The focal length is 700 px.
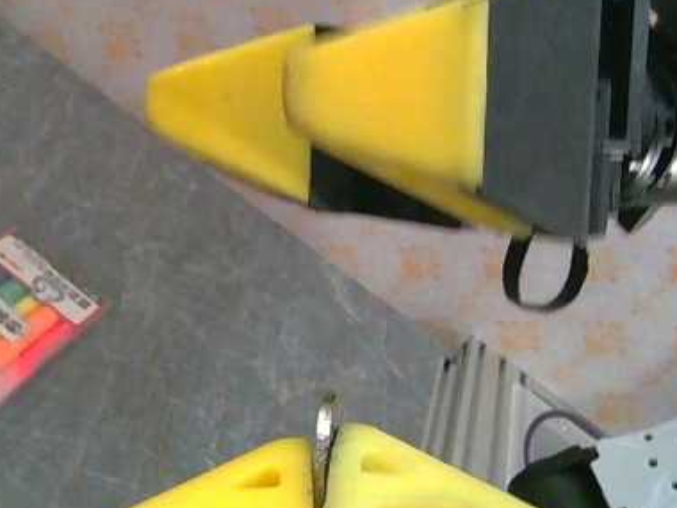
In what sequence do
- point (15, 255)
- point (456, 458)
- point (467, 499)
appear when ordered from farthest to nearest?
point (456, 458), point (15, 255), point (467, 499)

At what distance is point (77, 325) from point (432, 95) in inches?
16.90

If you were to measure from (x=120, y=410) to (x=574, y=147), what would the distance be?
423 mm

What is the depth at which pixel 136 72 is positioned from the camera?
2.595 ft

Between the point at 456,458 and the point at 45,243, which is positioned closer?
the point at 45,243

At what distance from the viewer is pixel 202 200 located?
71.4cm

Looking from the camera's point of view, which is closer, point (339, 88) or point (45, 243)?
point (339, 88)

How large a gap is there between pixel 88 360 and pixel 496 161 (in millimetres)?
438

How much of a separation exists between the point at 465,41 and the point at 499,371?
2.383 ft

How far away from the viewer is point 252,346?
1.998 ft

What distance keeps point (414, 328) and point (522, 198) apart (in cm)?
65.1

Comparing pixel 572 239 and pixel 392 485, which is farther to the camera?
pixel 572 239

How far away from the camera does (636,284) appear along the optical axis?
75.6 centimetres

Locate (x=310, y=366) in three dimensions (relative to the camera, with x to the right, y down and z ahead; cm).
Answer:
(-2.5, 10.0, 63.6)

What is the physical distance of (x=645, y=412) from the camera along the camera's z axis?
2.695 feet

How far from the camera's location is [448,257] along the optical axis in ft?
2.609

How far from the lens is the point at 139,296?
573mm

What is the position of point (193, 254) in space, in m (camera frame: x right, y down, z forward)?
(-0.135, -0.001, 0.648)

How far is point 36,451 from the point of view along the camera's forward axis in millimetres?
433

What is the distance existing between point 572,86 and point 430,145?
3.3 centimetres

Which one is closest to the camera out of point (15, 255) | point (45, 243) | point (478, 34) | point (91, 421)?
point (478, 34)

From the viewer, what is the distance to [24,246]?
0.514 metres

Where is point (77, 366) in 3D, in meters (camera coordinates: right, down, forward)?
(-0.183, 0.078, 0.493)
